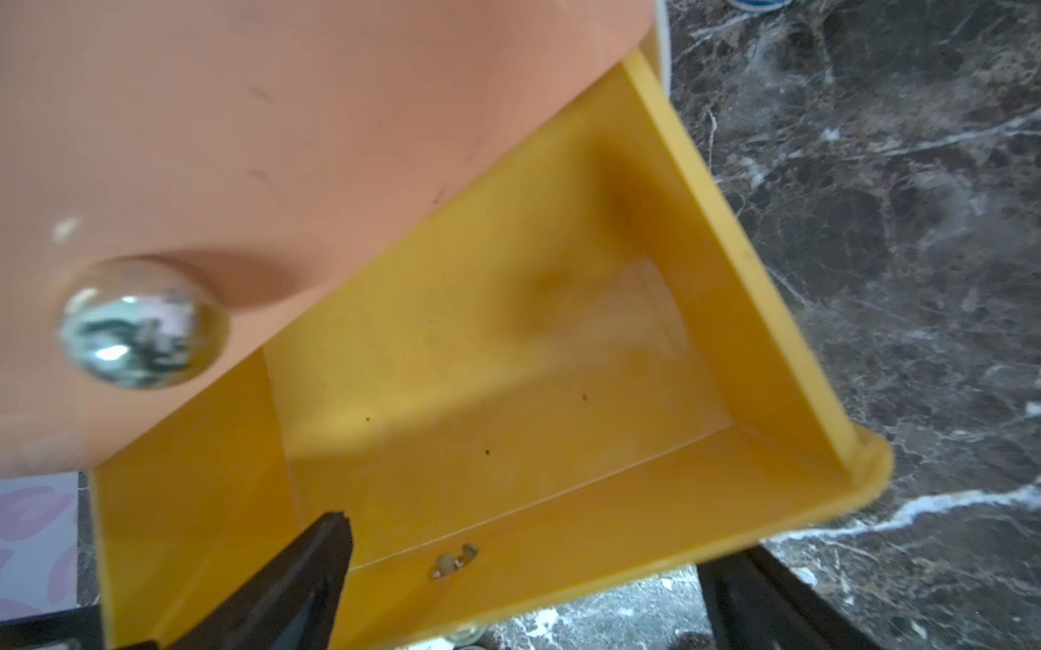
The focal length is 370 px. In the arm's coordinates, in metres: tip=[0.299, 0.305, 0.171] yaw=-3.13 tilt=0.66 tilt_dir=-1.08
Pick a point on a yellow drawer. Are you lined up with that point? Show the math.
Yellow drawer: pixel (413, 396)
Going straight down, the gripper lands at: (599, 435)
Offset right in the picture ≈ -0.074 m
Offset up in the picture ≈ 0.028 m
Picture right, in the arm's axes = (cos(yaw), sin(yaw)) = (cos(-3.13), sin(-3.13)) = (-1.000, -0.012)
Picture up, in the arm's axes = (-sin(yaw), cos(yaw)) = (0.012, -1.000)
Move = offset right × picture right + offset up × picture up = -0.074 × (-1.000, -0.012) + 0.028 × (0.012, -1.000) = (0.074, -0.027) m
Goal = tip + move = (0.299, 0.305) + (0.074, -0.027) = (0.373, 0.278) m
Length of the move = √(0.074² + (-0.027)²) = 0.079 m
Lined up (within 0.02 m)? 0.079 ≥ 0.02, so no
